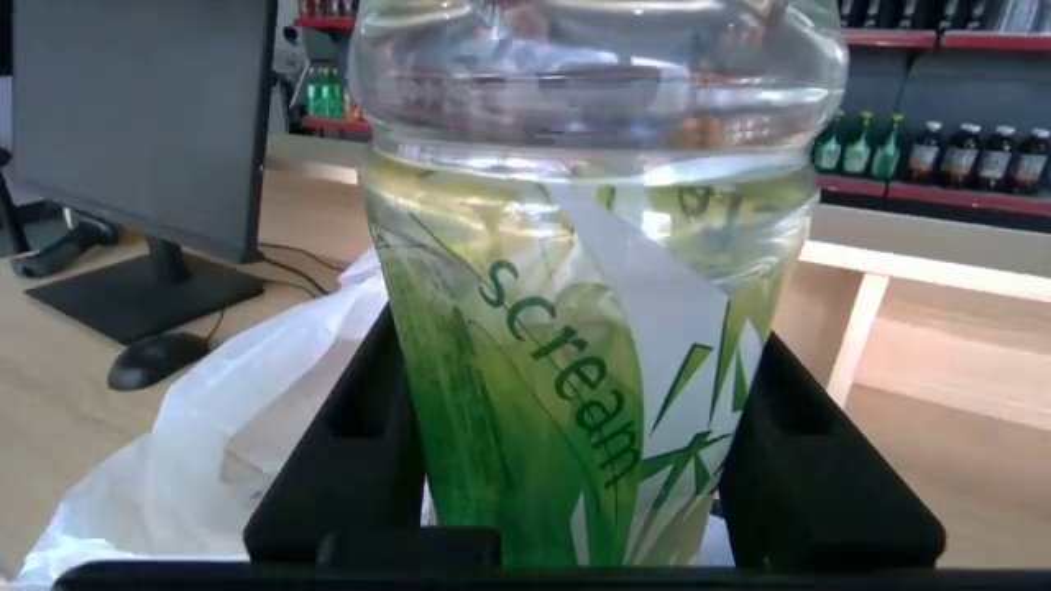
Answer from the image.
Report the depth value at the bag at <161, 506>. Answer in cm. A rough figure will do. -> 33 centimetres from the camera.
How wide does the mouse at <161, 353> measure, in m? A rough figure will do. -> About 0.04 metres across.
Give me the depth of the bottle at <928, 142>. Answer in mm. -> 1637 millimetres or so.
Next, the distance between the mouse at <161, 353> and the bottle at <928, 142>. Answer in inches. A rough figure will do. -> Looks like 79 inches.
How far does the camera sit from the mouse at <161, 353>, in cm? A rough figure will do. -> The mouse at <161, 353> sits about 51 centimetres away.
